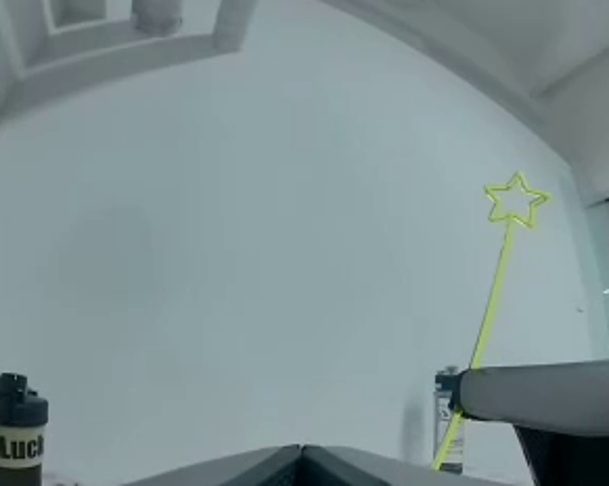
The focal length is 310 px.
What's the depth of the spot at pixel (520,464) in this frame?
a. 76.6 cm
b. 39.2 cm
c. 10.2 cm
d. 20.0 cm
a
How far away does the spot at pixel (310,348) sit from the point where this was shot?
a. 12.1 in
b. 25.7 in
b
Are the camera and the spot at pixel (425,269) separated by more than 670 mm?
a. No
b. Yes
b
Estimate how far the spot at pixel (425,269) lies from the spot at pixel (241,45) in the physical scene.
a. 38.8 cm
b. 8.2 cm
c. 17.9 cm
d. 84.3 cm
d
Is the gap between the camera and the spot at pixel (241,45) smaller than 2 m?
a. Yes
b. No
a
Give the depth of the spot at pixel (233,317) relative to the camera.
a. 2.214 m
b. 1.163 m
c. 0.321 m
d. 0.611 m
d
